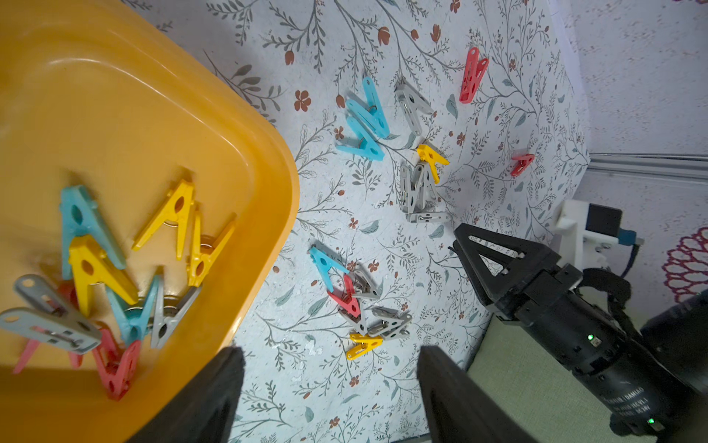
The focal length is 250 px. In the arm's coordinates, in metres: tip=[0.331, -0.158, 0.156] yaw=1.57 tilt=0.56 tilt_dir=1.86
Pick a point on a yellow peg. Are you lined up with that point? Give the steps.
Yellow peg: pixel (94, 270)
Where the gripper would land: (269, 261)
Offset right in the image ≈ -0.098 m
Offset up in the image ≈ 0.001 m
Image right, in the arm's axes = (cos(yaw), sin(yaw)) = (cos(1.57), sin(1.57)) = (0.001, 1.000)
Image up, in the arm's axes = (-sin(yaw), cos(yaw)) = (-1.000, 0.001)
Move = offset right * image right + offset up * image up = -0.098 * (0.001, 1.000) + 0.001 * (-1.000, 0.001) = (-0.001, -0.098) m
Target = tip + move = (0.331, -0.158) + (-0.001, -0.098) = (0.330, -0.256) m
Distance to move = sqrt((-0.001)^2 + (-0.098)^2) = 0.098 m
Lined up (within 0.02 m)? 0.098 >= 0.02, so no
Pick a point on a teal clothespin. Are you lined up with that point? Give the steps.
Teal clothespin: pixel (323, 262)
Where the gripper would land: (269, 261)
Offset right in the image ≈ 0.071 m
Offset up in the image ≈ -0.046 m
Image right, in the arm's axes = (cos(yaw), sin(yaw)) = (cos(1.57), sin(1.57)) = (0.001, 1.000)
Image up, in the arm's axes = (-sin(yaw), cos(yaw)) = (-1.000, 0.001)
Move = offset right * image right + offset up * image up = 0.071 * (0.001, 1.000) + (-0.046) * (-1.000, 0.001) = (0.046, 0.071) m
Target = tip + move = (0.331, -0.158) + (0.046, 0.071) = (0.377, -0.087) m
Distance to move = sqrt(0.046^2 + 0.071^2) = 0.085 m
Lined up (within 0.02 m)? 0.085 >= 0.02, so no
